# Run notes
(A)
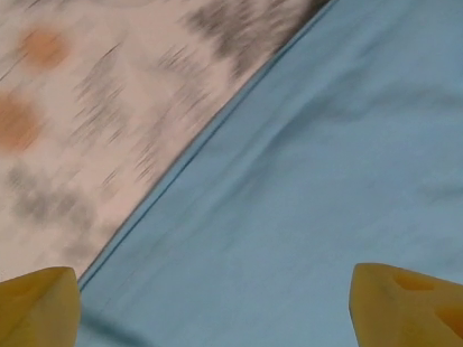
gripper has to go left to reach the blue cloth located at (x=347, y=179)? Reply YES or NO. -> NO.
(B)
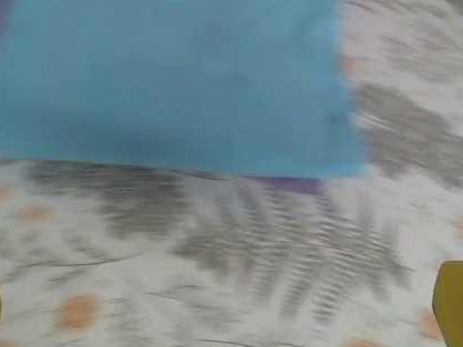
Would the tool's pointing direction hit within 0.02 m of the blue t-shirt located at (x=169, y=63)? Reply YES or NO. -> NO.
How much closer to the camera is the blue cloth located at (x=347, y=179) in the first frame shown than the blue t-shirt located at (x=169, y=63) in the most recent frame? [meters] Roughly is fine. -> 0.07
